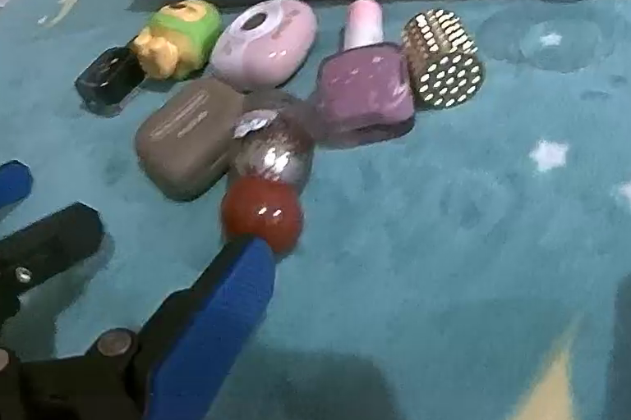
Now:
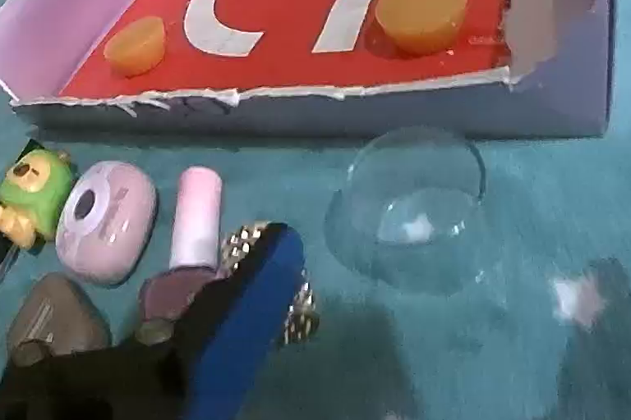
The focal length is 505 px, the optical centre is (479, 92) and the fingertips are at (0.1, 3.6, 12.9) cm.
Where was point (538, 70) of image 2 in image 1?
out of view
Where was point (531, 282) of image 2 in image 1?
out of view
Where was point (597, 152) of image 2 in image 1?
out of view
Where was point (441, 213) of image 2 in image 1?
[567, 30]
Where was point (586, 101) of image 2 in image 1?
out of view
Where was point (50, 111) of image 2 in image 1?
out of view
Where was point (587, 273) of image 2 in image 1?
out of view
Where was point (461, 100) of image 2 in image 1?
out of view
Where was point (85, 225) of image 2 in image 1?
[256, 32]
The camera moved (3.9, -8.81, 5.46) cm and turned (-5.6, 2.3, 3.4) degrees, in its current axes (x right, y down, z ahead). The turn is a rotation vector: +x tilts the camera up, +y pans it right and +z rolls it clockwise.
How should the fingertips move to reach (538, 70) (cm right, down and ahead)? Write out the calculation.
Match in image 1: out of view, so can't triangulate
Depth ≈ 13.5 cm
Right of the camera = (x - centre x) × depth / focal length = (538 - 479) × 13.5 / 505 = 1.6 cm
Down from the camera = (y - centre y) × depth / focal length = (70 - 92) × 13.5 / 505 = -0.6 cm
Offset = (right, down, depth) - fingertips = (1.6, -0.6, 13.5) - (0.1, 3.6, 12.9) = (1.5, -4.2, 0.6) cm
Between the fingers? no
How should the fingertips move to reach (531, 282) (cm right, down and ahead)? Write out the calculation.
Match in image 1: out of view, so can't triangulate
Depth ≈ 13.6 cm
Right of the camera ≈ 1.5 cm
Down from the camera ≈ 5.4 cm
Offset = (right, down, depth) - fingertips = (1.5, 5.4, 13.6) - (0.1, 3.6, 12.9) = (1.4, 1.8, 0.7) cm
Between the fingers? no
